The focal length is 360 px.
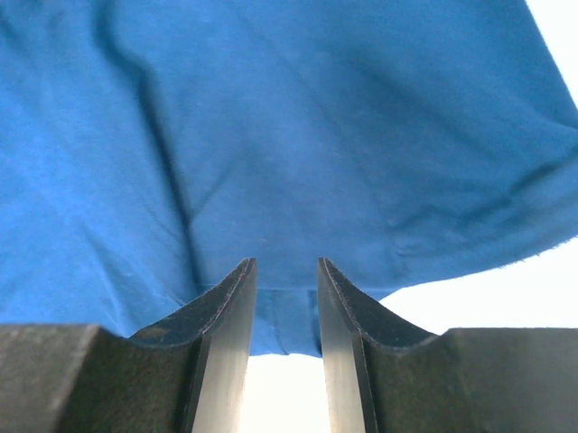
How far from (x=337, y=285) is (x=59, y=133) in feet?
0.610

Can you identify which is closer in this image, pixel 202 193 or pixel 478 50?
pixel 478 50

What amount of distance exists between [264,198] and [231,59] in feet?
0.230

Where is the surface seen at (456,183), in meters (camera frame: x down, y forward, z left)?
(-0.018, 0.169, -0.080)

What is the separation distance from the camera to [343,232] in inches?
7.45

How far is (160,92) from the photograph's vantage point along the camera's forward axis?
181 millimetres

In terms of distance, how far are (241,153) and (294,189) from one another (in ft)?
0.110

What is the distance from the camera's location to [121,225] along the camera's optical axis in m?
0.212

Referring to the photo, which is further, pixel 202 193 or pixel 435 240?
pixel 202 193

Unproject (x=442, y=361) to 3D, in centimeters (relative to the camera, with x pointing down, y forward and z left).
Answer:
(1.4, 3.5, -1.6)

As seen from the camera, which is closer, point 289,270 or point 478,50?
point 478,50

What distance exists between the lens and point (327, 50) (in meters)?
0.159

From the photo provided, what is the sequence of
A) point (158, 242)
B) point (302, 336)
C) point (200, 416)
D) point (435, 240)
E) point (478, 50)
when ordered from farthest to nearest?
point (302, 336)
point (158, 242)
point (435, 240)
point (478, 50)
point (200, 416)

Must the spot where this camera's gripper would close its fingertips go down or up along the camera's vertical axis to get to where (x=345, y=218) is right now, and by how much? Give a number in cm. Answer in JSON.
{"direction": "up", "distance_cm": 2.0}

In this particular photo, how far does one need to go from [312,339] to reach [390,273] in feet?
0.235

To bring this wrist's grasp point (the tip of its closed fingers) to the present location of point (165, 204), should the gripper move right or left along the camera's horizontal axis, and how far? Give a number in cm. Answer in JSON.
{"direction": "left", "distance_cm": 6.6}

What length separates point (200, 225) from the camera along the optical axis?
207mm

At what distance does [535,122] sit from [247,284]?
5.34 inches

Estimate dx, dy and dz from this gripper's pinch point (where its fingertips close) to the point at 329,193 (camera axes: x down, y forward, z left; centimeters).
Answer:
(-3.3, 3.5, -2.2)

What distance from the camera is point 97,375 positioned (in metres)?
0.035

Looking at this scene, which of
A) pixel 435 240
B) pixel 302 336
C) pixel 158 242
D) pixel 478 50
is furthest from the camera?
pixel 302 336

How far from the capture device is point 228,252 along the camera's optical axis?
213 millimetres

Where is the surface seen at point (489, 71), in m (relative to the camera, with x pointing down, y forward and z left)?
(-0.063, 0.148, -0.085)

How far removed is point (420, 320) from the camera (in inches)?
8.13

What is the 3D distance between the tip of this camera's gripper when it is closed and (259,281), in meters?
0.069

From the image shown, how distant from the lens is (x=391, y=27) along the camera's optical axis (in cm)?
15.1

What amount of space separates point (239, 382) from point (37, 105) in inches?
7.67
